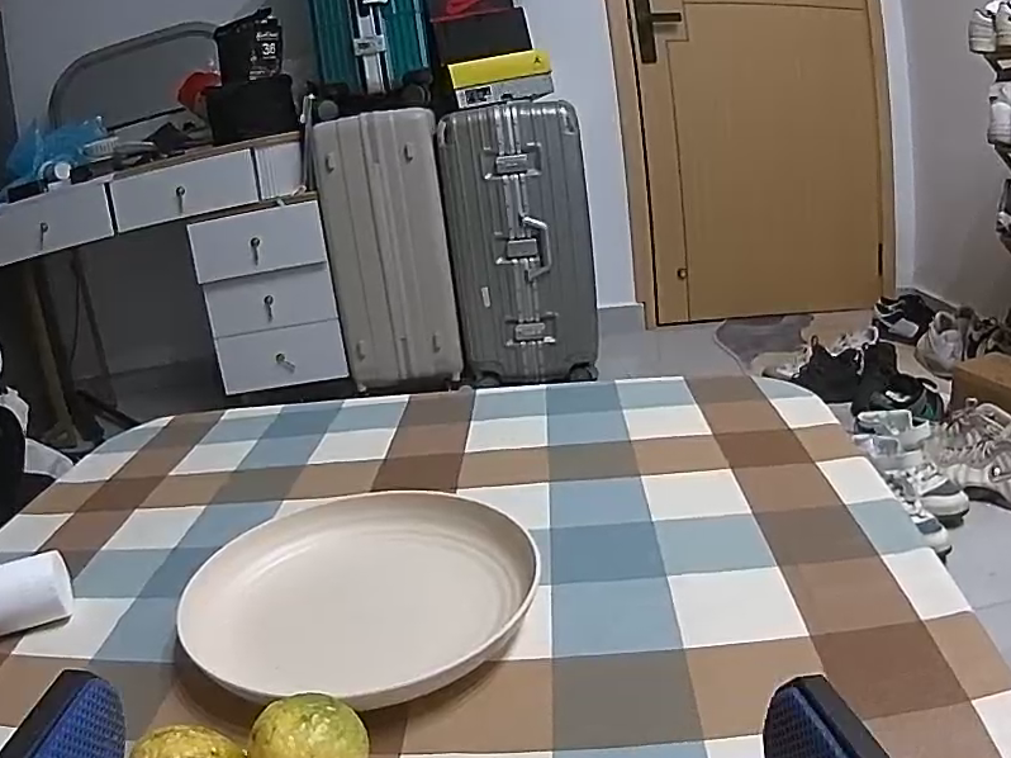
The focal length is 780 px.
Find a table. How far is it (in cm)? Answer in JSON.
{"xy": [725, 671], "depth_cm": 34.9}
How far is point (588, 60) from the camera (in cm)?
225.3
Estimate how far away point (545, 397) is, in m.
0.722
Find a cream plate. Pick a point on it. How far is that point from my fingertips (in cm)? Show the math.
Where the fingertips would meet: at (451, 684), depth ≈ 12.9 cm
Cream plate: at (357, 595), depth ≈ 44.4 cm
Ahead = object depth − fingertip depth = 44.4 − 12.9 = 31.5 cm
Right of the fingertips ≈ -5.1 cm
Down from the fingertips ≈ 3.6 cm
Straight-line distance = √(ahead² + right² + down²) = √(31.5² + (-5.1)² + 3.6²) = 32.1 cm
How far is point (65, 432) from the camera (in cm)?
233.4
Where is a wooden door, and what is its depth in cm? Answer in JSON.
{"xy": [737, 12], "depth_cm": 216.2}
